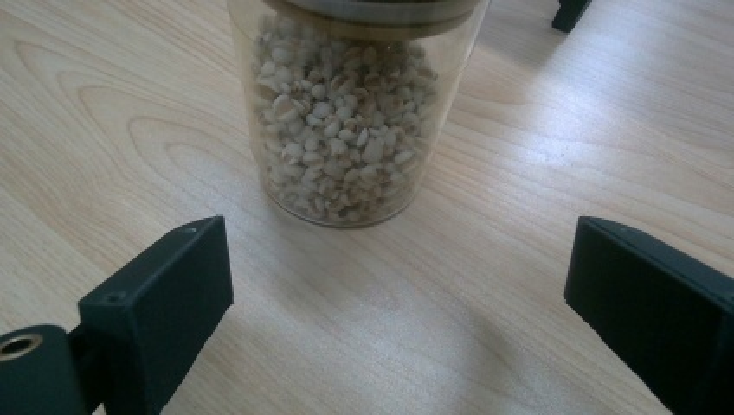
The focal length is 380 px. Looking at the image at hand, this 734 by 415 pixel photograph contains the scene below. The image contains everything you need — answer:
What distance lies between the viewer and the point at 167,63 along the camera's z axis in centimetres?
22.6

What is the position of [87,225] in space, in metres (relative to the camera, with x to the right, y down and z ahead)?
(-0.115, 0.007, 0.154)

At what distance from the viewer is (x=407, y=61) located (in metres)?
0.103

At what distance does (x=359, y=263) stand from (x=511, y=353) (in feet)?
0.220

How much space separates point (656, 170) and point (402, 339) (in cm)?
18.1

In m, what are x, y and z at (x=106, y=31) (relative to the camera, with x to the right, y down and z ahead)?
(-0.166, -0.113, 0.239)

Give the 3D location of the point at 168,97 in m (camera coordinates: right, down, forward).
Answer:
(-0.109, -0.061, 0.207)

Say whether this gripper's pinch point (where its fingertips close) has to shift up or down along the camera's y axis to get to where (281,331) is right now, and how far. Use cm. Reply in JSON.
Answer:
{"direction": "down", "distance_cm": 3.8}

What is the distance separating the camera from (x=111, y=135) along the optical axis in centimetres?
18.6

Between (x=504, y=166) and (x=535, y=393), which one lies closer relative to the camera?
(x=535, y=393)

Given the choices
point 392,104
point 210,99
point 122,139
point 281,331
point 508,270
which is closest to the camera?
point 392,104

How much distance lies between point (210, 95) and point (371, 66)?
14.3 cm

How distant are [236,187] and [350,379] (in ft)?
0.323

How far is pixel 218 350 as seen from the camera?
0.130 meters

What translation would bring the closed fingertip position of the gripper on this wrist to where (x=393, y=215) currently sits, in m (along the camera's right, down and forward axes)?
(0.004, -0.003, 0.057)

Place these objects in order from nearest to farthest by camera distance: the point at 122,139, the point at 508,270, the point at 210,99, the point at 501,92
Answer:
the point at 508,270
the point at 122,139
the point at 210,99
the point at 501,92

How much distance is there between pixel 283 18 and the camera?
0.317 ft

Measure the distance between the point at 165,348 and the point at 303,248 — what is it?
92 millimetres

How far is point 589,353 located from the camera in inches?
5.62

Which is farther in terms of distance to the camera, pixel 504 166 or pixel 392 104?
pixel 504 166

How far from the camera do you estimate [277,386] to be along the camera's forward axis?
125 millimetres

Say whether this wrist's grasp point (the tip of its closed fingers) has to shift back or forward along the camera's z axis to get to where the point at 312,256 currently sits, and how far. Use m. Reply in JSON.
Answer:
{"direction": "forward", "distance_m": 0.043}

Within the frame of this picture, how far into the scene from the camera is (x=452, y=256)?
16.3 centimetres

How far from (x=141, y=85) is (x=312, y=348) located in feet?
0.586

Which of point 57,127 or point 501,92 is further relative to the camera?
point 501,92

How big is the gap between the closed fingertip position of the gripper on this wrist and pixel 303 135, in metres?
0.044

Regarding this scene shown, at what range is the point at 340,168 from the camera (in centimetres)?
13.4
